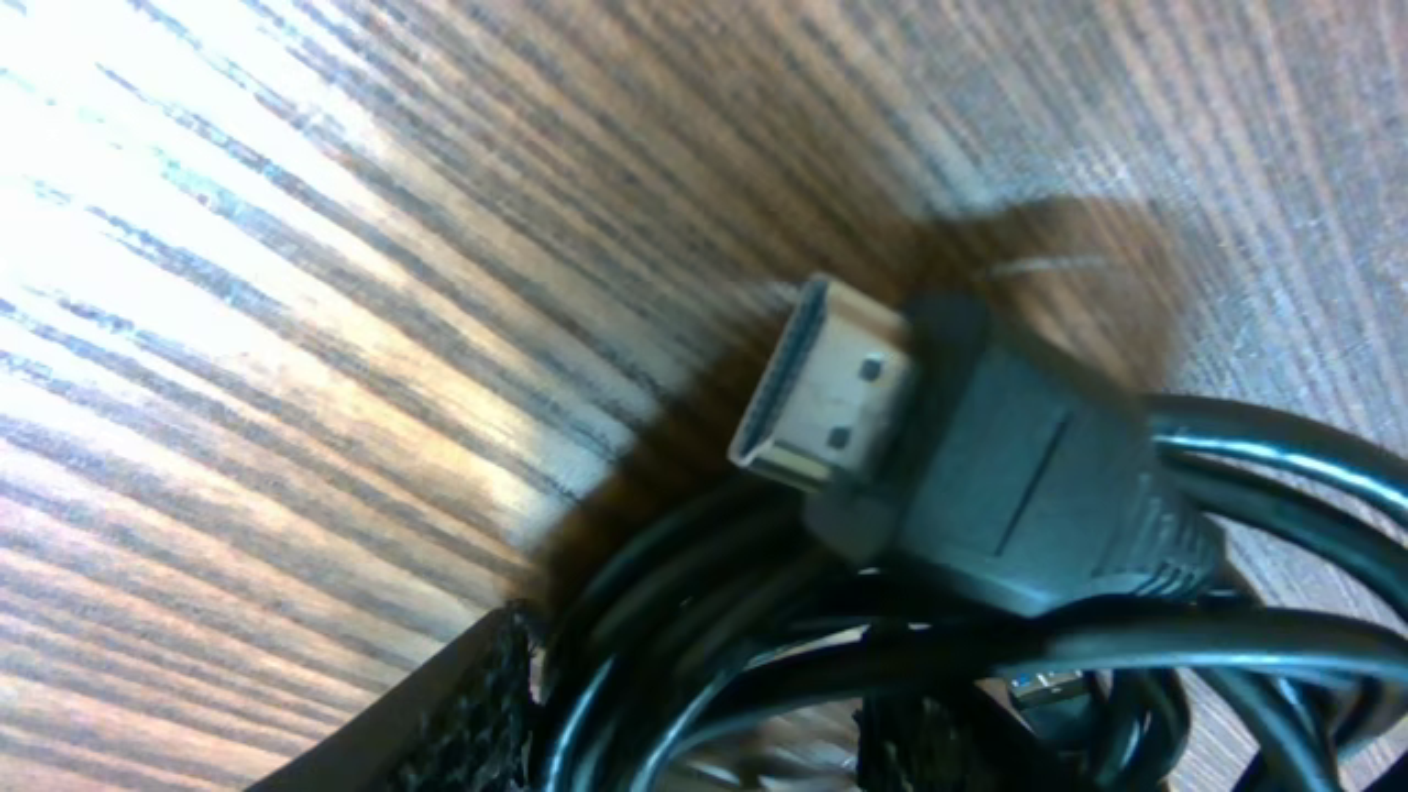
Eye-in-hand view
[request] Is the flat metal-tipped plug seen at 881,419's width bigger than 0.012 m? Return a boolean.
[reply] True
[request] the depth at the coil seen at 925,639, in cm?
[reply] Roughly 7.5 cm.
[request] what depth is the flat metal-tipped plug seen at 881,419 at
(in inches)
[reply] Roughly 2.4 in.
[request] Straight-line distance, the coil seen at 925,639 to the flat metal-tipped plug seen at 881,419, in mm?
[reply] Roughly 29 mm.
